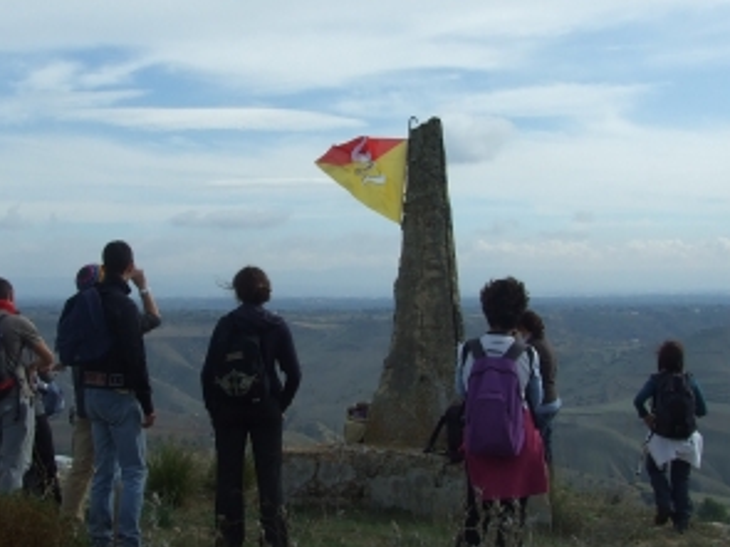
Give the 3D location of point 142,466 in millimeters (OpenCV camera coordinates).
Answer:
(-1436, 1244, 7272)

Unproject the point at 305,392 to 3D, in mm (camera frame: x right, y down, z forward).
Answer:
(-2236, 4450, 42558)

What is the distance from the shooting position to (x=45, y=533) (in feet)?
19.9

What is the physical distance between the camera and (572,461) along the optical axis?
3768 cm

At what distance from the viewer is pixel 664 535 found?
10275 millimetres

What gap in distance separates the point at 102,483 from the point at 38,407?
1353mm

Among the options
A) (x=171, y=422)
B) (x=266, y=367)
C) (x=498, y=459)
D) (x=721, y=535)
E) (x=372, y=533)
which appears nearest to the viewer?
(x=498, y=459)

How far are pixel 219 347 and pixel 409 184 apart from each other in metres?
4.44

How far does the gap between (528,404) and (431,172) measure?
555cm

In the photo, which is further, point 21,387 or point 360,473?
point 360,473

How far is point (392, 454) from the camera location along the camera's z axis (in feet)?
33.0

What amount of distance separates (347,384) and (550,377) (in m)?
34.6

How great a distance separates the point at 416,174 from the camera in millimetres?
11271

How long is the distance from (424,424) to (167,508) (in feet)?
8.91

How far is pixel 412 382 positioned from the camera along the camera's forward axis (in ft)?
35.3

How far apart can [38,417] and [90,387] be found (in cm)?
159

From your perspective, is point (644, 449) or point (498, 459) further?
point (644, 449)

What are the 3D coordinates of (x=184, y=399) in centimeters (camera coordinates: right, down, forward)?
(-553, 386, 3459)

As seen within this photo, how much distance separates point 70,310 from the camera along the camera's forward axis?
735 centimetres

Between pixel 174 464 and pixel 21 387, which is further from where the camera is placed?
pixel 174 464

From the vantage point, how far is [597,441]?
41.2 meters

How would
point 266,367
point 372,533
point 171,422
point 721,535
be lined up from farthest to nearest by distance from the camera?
point 171,422 → point 721,535 → point 372,533 → point 266,367

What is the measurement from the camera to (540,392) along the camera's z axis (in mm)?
6020
